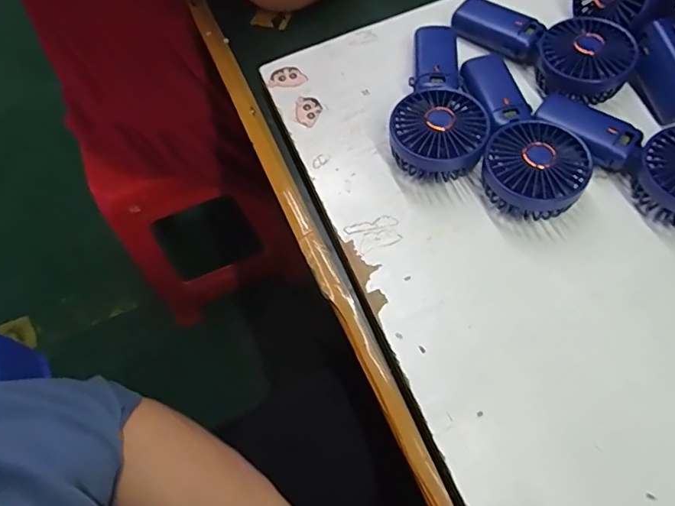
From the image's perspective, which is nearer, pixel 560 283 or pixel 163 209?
pixel 560 283

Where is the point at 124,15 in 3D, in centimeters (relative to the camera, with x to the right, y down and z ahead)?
(-27.4, -30.5, 64.6)

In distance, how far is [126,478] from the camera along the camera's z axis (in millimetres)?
311

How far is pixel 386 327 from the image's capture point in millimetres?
401

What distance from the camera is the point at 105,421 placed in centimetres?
31.1

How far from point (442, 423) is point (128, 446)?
0.215m

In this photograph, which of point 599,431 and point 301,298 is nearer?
point 599,431

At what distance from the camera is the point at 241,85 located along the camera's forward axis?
563 mm

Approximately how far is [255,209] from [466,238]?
735 mm

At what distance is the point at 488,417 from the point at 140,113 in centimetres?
69.3

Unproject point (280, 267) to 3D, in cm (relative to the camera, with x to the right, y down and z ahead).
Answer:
(-13.1, 3.4, 114.6)

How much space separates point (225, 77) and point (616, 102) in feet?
1.363

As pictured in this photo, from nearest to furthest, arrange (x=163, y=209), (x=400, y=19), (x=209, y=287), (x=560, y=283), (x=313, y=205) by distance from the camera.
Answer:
1. (x=560, y=283)
2. (x=313, y=205)
3. (x=400, y=19)
4. (x=163, y=209)
5. (x=209, y=287)

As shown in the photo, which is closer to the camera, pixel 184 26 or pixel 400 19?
pixel 400 19

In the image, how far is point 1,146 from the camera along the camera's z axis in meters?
1.856

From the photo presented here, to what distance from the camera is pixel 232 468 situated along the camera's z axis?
1.028 ft

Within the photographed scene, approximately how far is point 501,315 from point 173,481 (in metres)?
0.264

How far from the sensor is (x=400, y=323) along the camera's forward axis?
40.0 centimetres

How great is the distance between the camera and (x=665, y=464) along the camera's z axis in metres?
0.341

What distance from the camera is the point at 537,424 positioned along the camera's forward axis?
1.170 ft

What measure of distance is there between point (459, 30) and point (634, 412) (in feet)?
1.297

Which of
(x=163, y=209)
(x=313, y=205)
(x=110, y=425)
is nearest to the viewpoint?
(x=110, y=425)

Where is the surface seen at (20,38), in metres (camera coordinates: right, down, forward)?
(-1.195, -0.809, 1.910)
